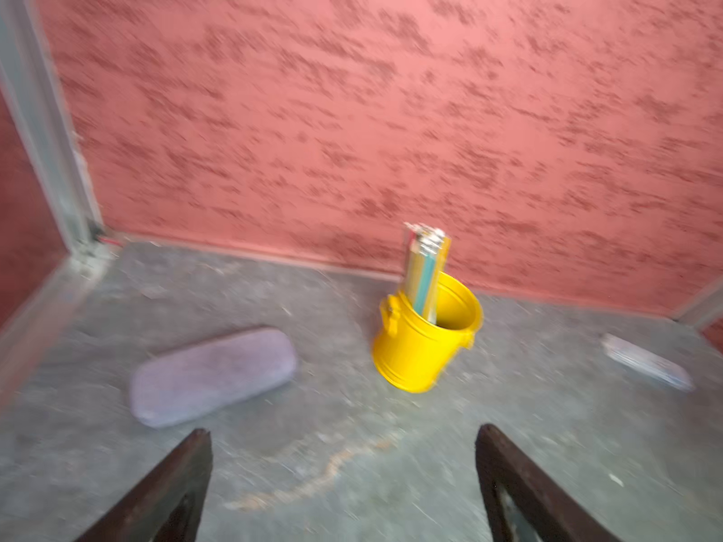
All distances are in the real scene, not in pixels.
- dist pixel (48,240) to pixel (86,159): 12 cm.
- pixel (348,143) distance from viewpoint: 40 cm.
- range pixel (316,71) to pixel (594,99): 35 cm.
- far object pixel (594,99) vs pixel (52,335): Pixel (594,99).
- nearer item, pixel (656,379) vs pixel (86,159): Pixel (86,159).
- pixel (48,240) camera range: 39 cm.
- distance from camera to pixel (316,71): 35 cm.
